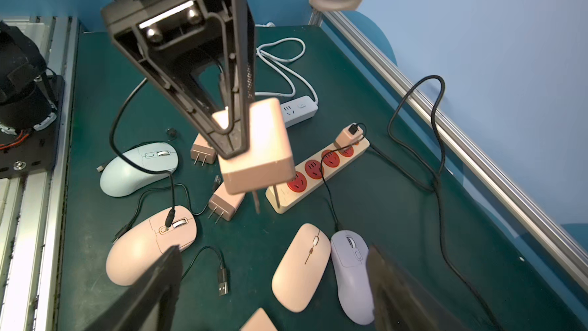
For the fingers to line up with the purple mouse at (352, 274), the hand should shift 12.2cm to the right.
For the fingers to line up with the pink charger at (261, 154), the hand should shift 0.5cm to the left.
For the fingers to line up with the power strip at (316, 168), the hand should shift 8.9cm to the right.
For the fingers to line up with the flat pink mouse at (298, 268), the hand should shift 4.2cm to the right.
For the fingers to line up with the small adapter at (349, 134), the hand should shift 15.8cm to the right.
